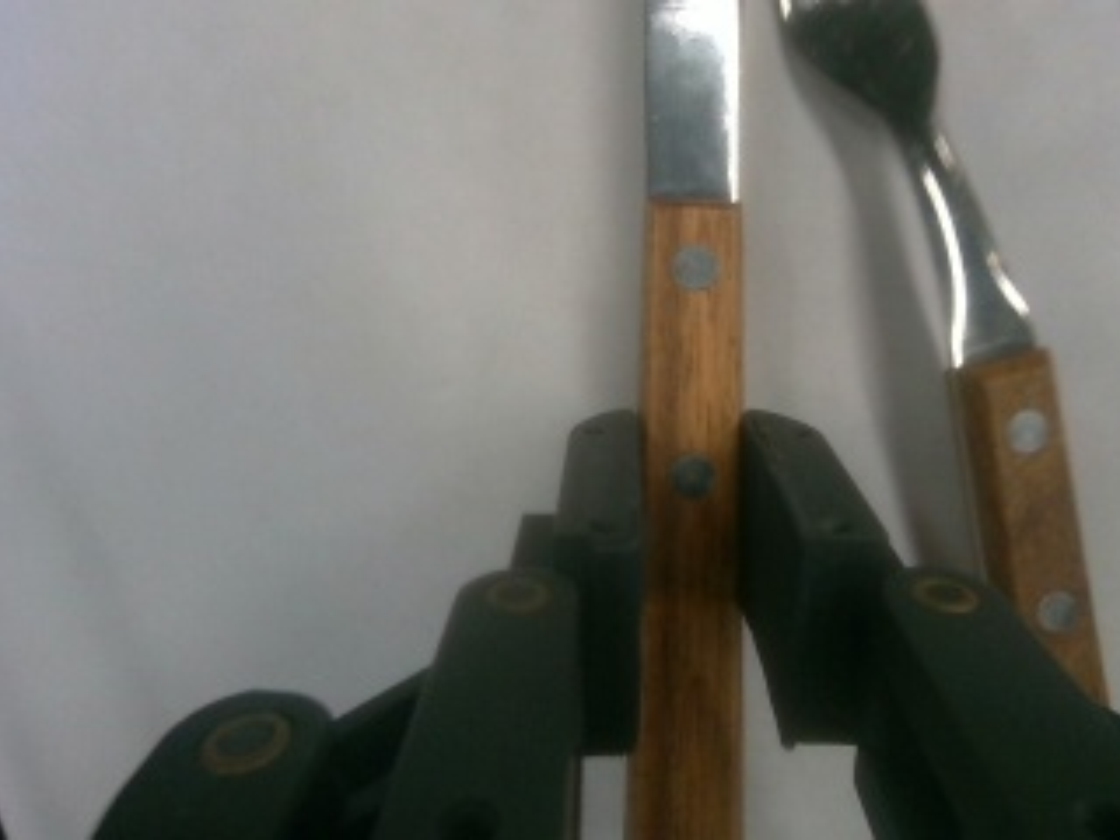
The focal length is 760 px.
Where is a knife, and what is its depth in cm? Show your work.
Location: (687, 351)
Edge pixels: (641, 419), (736, 420)
Span in pixels = √((736 − 641)² + (420 − 419)²) = 95 px
Physical span ≈ 1.1 cm
Distance = focal length × physical span / span in pixels = 760 × 1.1 / 95 = 8.8 cm
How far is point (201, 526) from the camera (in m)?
0.115
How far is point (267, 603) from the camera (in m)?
0.115
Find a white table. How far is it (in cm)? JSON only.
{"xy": [232, 264], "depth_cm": 11.6}
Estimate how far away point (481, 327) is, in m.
0.119
